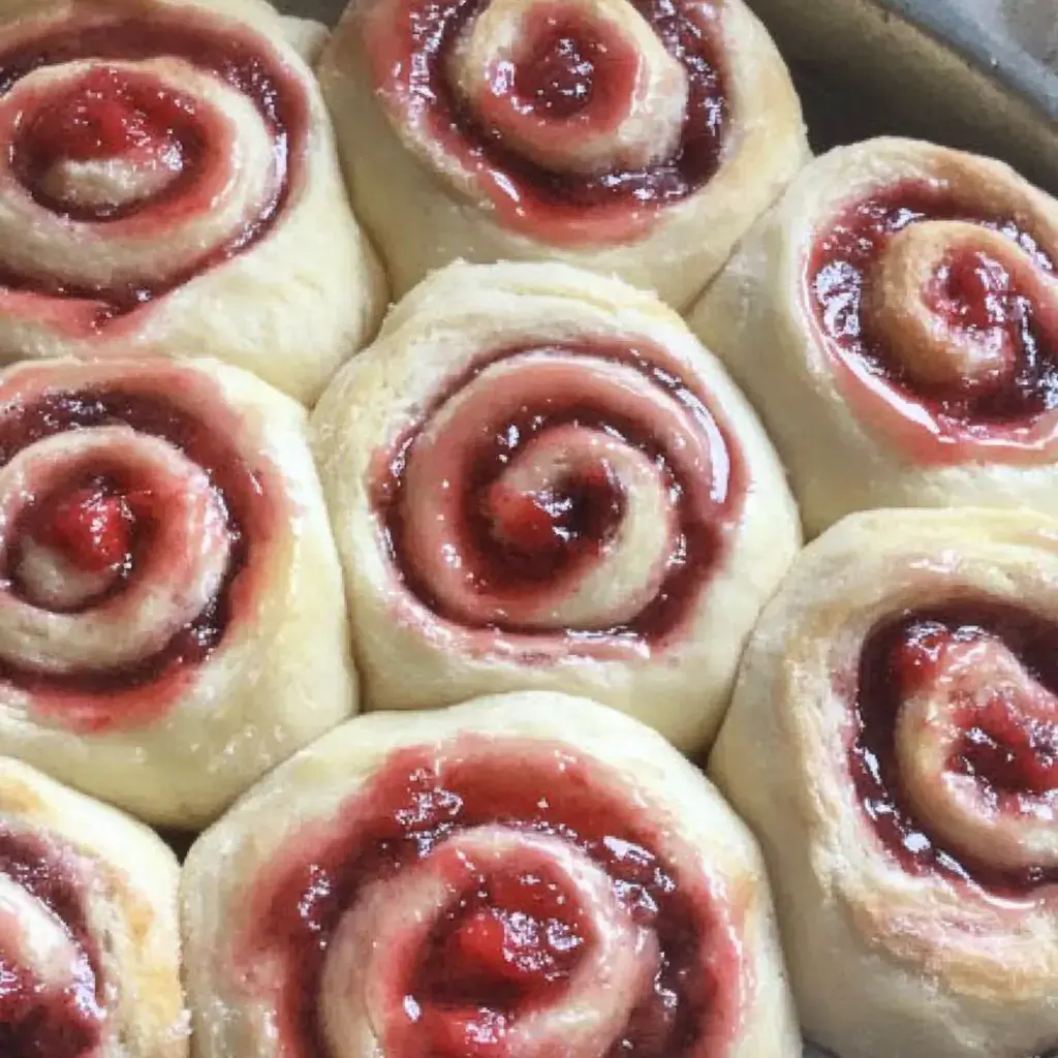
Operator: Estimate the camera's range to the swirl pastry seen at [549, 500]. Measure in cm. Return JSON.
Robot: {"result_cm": 33.6}
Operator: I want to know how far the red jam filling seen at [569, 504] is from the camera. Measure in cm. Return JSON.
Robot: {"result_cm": 33.8}
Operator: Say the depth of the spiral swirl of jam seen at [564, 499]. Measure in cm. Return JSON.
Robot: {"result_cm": 33.7}
